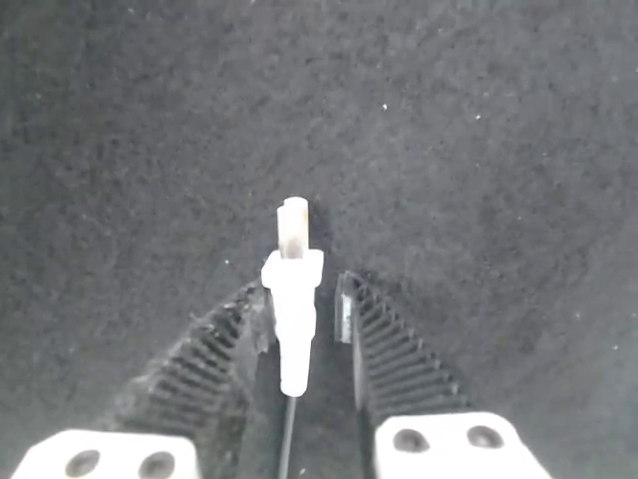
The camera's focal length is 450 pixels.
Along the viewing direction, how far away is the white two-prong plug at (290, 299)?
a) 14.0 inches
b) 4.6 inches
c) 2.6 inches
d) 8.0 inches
b
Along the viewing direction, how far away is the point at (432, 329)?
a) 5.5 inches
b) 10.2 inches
a
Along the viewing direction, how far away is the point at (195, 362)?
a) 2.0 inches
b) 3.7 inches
b
